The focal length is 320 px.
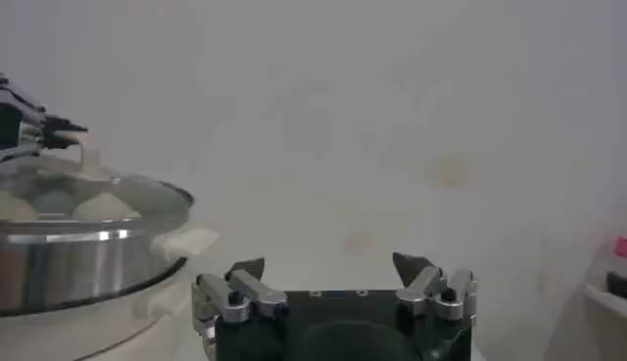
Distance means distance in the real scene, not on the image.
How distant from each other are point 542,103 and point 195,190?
0.69 m

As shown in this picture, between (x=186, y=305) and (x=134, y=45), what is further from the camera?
(x=134, y=45)

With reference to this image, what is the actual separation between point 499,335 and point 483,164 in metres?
0.35

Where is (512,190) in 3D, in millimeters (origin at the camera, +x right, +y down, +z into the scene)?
(379, 11, 610)

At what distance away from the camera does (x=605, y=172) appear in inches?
23.49

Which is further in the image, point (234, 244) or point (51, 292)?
point (234, 244)

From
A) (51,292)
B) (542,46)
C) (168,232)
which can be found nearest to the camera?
(51,292)

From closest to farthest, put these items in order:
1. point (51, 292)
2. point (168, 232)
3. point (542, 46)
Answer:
1. point (51, 292)
2. point (168, 232)
3. point (542, 46)

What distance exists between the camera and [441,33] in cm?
59.1

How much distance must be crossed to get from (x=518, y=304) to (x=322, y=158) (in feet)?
1.60

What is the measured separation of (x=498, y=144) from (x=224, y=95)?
1.759 feet

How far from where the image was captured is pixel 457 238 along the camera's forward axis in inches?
24.63

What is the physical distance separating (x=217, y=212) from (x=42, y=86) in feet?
1.47

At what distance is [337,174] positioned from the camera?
629 millimetres

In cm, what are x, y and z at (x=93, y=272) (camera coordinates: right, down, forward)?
(-19.2, 7.5, 27.3)

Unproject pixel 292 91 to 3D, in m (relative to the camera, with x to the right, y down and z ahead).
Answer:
(-0.045, -0.180, 0.618)

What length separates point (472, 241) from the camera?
2.048 feet

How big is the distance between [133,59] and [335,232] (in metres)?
0.53

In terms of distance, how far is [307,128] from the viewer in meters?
0.62

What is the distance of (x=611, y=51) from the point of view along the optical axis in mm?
576

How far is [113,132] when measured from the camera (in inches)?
25.81

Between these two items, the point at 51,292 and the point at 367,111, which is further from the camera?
the point at 367,111

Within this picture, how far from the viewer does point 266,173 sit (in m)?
0.64
